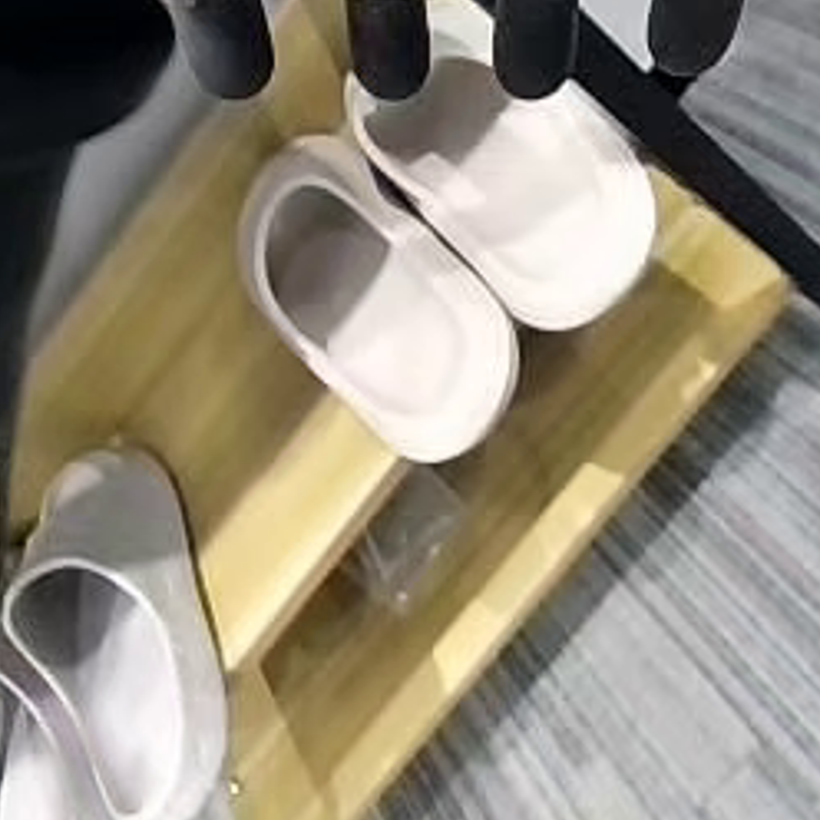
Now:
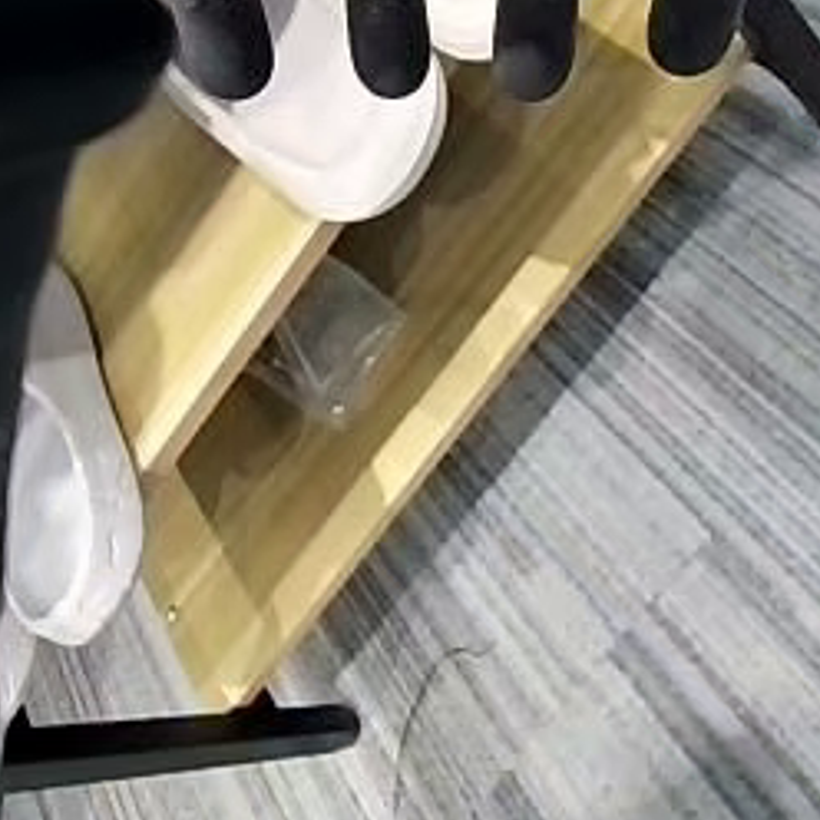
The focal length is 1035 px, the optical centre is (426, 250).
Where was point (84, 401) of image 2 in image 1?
[178, 601]
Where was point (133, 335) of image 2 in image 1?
[226, 539]
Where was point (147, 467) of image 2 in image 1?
[232, 668]
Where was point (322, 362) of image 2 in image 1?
[389, 546]
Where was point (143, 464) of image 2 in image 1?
[229, 665]
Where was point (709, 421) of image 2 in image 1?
[758, 628]
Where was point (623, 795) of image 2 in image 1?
out of view
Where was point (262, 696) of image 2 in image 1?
out of view
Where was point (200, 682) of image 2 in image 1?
out of view
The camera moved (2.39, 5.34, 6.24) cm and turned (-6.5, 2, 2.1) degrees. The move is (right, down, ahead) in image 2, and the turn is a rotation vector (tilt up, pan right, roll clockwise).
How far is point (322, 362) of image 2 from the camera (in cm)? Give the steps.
Same point in image 1: (389, 546)
Lens distortion: small
Without the rotation = (389, 546) rotated by (6.5, -2, -2.1) degrees = (363, 425)
Shift in y = 425 - 362 = 63 px
Pixels from centre = 425 - 250 = 175 px
Depth = (focal length · move down - pixels from centre · move ahead) / shift = (1035 · 5.34 - 175 · 6.24) / 63 = (5526.9 - 1092) / 63 = 4434.9 / 63 = 70.4 cm
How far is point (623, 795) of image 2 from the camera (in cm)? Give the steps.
Same point in image 1: out of view, so can't triangulate
Estimated depth ≈ 61.5 cm
